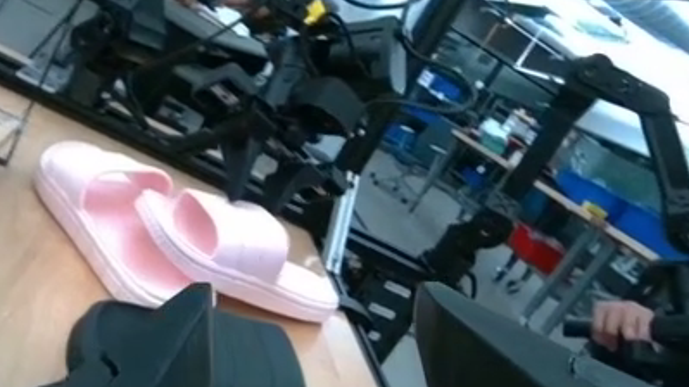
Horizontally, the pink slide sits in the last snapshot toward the left.
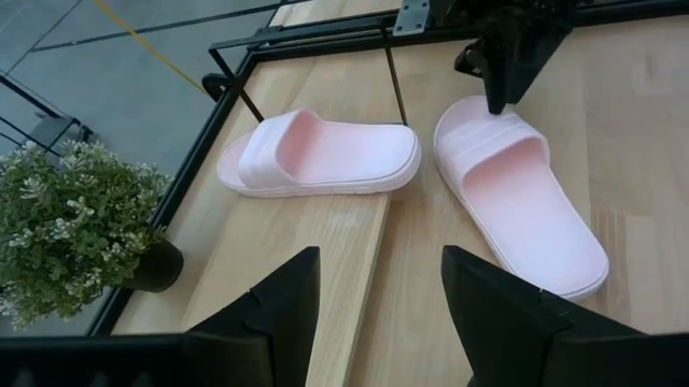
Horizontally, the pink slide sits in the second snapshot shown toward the right.
